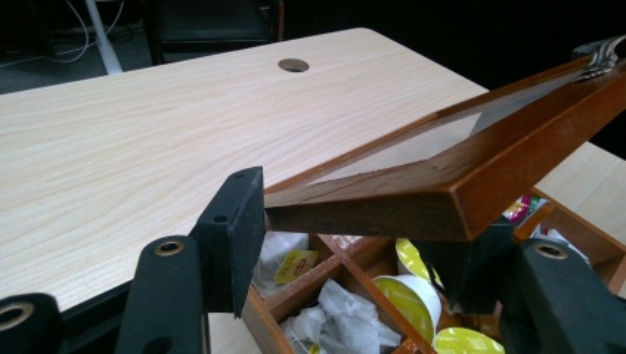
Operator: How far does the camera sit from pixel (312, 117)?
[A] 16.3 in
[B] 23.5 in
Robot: [A] 16.3 in
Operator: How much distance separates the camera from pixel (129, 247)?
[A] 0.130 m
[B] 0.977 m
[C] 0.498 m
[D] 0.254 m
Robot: [D] 0.254 m
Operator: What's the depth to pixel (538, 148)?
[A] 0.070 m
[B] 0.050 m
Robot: [A] 0.070 m
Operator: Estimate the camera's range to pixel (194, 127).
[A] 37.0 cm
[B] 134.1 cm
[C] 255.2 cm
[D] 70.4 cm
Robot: [A] 37.0 cm
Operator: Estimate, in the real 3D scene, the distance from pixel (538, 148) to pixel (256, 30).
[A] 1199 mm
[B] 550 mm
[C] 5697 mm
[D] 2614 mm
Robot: [A] 1199 mm
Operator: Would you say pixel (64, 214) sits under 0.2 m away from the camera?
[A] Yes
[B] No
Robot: [B] No
